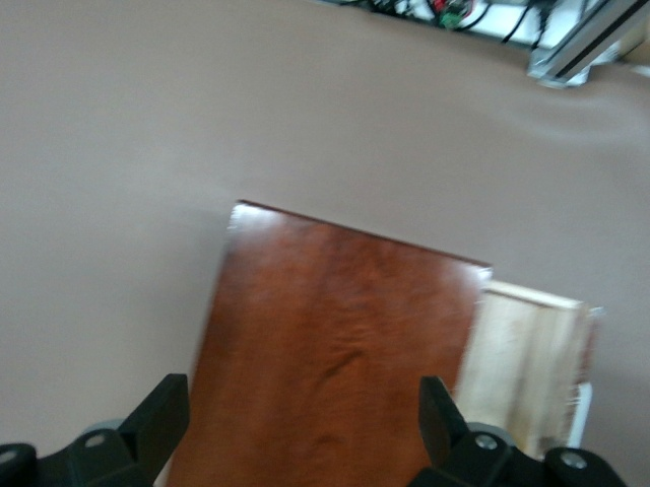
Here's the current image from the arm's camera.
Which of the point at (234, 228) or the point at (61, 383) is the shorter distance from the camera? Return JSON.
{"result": "point at (234, 228)"}
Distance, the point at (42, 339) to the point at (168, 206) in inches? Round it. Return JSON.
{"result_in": 12}
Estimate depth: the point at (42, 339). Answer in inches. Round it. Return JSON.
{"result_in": 25}
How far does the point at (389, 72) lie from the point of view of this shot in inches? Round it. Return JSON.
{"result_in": 24}
